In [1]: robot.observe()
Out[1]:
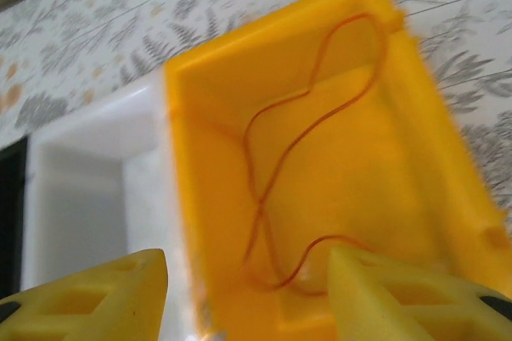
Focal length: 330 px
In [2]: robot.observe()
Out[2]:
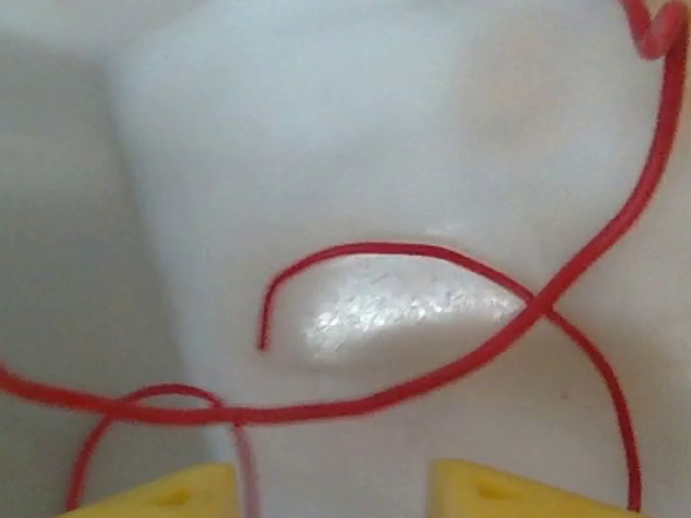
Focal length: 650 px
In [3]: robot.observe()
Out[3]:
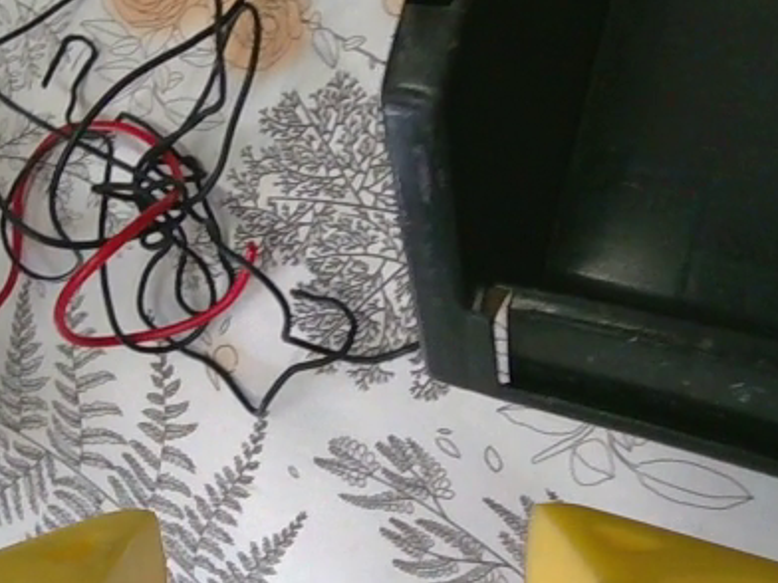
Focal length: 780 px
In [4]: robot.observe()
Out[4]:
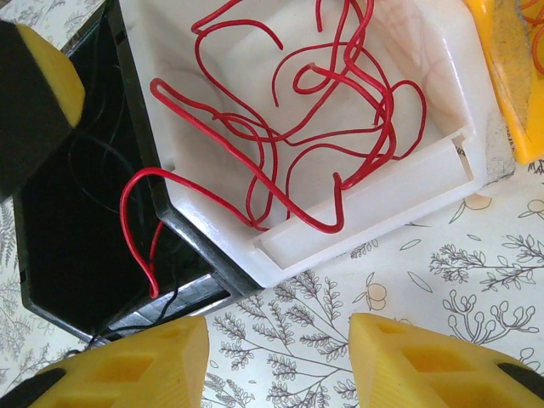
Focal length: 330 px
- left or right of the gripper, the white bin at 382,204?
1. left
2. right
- 2
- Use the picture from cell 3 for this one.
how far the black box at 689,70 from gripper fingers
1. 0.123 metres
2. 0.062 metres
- 1
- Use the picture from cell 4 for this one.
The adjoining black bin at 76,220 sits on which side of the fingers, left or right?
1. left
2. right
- 1
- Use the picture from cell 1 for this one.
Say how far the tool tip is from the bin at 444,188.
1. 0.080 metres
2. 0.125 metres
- 1
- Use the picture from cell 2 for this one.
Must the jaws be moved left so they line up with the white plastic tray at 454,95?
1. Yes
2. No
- 2
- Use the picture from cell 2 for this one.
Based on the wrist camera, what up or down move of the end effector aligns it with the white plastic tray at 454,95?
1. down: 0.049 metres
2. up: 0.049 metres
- 2
